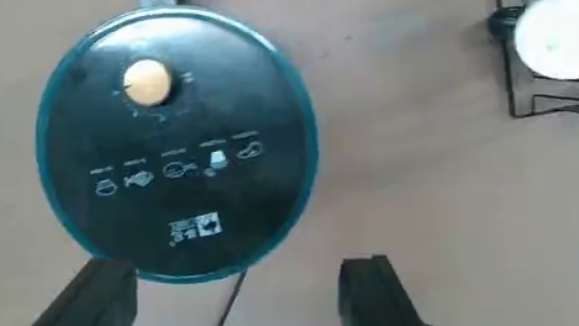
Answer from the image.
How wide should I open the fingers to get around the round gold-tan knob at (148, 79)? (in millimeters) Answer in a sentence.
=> The round gold-tan knob at (148, 79) has a width of 32 mm.
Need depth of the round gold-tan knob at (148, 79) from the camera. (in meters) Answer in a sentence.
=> Seen from the camera, the round gold-tan knob at (148, 79) lies at a depth of 0.325 m.
